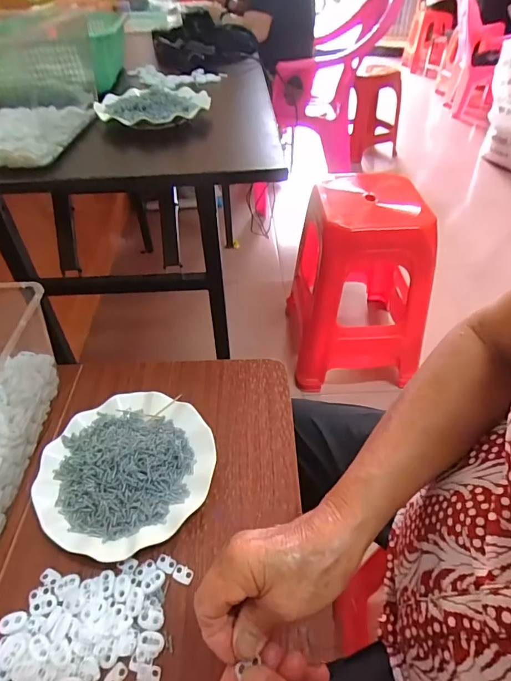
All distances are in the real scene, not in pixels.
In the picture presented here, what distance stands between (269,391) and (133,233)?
58.54 inches

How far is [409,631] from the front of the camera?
29.5cm

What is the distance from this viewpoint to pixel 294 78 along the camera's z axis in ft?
5.69

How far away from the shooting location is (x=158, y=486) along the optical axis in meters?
0.44

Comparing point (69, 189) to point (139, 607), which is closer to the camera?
point (139, 607)

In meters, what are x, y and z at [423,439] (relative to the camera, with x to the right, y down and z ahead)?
(0.121, 0.071, 0.303)

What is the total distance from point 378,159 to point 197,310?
5.558 feet

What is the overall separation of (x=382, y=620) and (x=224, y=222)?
5.245ft

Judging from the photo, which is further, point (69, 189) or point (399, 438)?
point (69, 189)

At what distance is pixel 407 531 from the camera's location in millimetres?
342

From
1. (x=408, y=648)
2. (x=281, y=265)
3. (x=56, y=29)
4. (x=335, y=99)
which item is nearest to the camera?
(x=408, y=648)

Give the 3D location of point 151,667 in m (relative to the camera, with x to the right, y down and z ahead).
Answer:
(-0.083, 0.263, 0.337)

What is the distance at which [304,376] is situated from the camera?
121.1 cm

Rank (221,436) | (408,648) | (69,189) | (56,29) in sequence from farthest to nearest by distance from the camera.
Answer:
(56,29)
(69,189)
(221,436)
(408,648)

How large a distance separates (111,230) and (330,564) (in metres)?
1.78

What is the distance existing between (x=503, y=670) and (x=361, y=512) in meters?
0.10

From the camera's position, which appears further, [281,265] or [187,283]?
[281,265]

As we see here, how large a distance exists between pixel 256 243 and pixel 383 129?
4.472 ft

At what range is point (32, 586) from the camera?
38.7 centimetres

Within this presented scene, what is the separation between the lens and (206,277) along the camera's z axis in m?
0.79

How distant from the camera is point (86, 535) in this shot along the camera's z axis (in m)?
0.40

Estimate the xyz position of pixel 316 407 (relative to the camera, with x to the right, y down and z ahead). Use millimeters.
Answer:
(83, 91, 573)

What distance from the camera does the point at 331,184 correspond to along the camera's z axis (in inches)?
44.82
